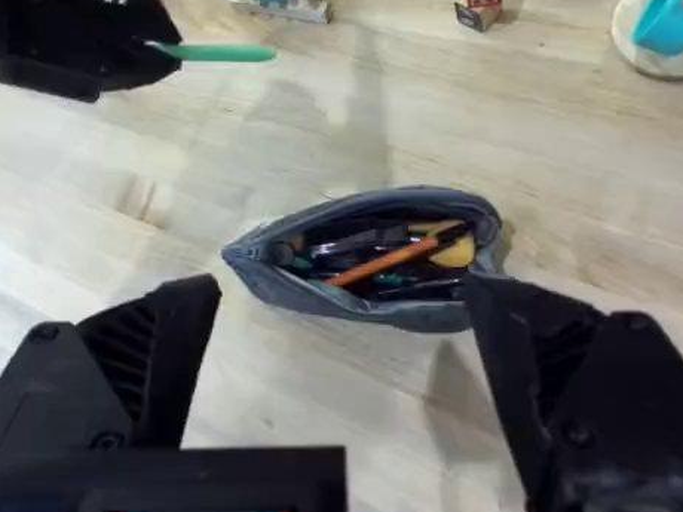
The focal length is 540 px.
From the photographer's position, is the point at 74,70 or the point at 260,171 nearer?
the point at 74,70

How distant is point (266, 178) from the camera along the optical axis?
0.546m

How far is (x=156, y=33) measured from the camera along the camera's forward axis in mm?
335

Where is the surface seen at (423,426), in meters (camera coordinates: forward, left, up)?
(0.442, -0.067, -0.138)

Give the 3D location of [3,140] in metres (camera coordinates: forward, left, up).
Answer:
(0.692, 0.434, 0.149)

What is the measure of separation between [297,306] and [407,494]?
6.88 inches

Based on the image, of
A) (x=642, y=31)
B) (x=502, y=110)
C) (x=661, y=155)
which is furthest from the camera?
(x=502, y=110)

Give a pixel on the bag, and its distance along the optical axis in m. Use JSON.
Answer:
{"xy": [368, 302], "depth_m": 0.409}

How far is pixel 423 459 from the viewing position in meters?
0.437

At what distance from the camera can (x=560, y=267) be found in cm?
43.5

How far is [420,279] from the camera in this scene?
438 mm

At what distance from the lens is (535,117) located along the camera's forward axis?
0.469 metres

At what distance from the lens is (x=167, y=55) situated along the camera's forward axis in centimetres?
34.0

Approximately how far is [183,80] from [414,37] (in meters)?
0.266

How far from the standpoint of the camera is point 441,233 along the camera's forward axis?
0.435 meters

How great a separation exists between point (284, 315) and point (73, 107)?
39.7 centimetres

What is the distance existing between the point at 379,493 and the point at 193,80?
0.467 m

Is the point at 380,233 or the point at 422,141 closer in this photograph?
the point at 380,233
